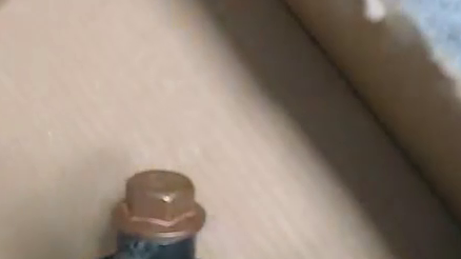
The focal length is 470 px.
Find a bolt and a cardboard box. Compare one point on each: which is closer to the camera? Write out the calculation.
Bolt: pixel (158, 210), depth ≈ 10.5 cm
Cardboard box: pixel (216, 86), depth ≈ 15.6 cm
Comparison: 10.5 < 15.6
Closer to the camera: bolt
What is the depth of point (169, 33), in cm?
16.4
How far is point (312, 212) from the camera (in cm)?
13.9
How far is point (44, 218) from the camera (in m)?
0.17
